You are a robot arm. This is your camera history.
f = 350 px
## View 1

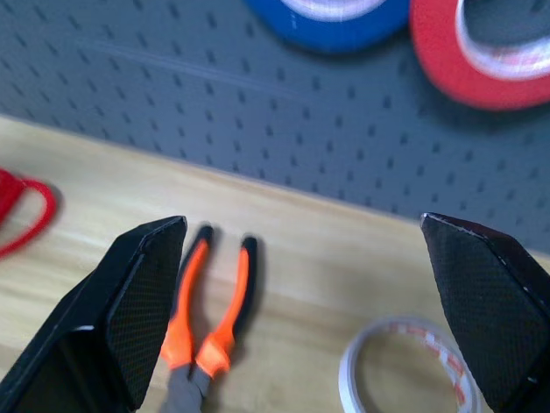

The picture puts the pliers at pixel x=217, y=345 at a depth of 221 mm.
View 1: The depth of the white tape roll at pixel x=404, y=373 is 246 mm.
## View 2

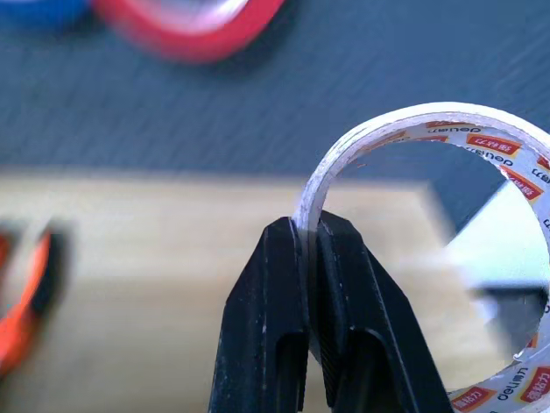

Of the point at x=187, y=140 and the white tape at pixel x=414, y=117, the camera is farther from the point at x=187, y=140.
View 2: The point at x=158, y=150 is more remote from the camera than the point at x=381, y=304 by 257 mm.
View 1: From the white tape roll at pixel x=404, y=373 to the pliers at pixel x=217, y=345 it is 134 mm.
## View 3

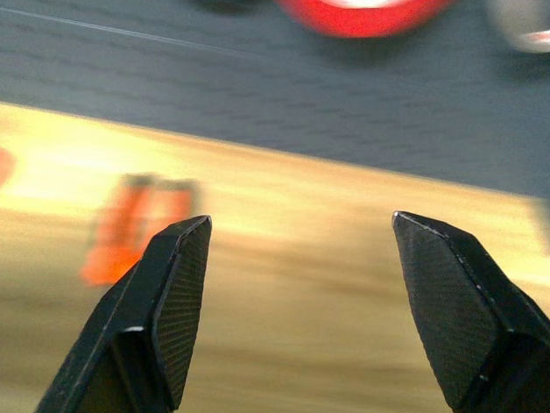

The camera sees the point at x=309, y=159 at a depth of 372 mm.
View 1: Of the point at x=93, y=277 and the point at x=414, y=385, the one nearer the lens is the point at x=93, y=277.
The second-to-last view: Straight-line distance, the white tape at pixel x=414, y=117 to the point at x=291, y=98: 227 mm.
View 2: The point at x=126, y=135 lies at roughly 303 mm from the camera.
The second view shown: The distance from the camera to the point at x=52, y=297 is 242 mm.
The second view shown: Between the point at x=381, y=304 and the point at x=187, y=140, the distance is 283 mm.
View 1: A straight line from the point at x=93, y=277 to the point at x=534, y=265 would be 87 mm long.
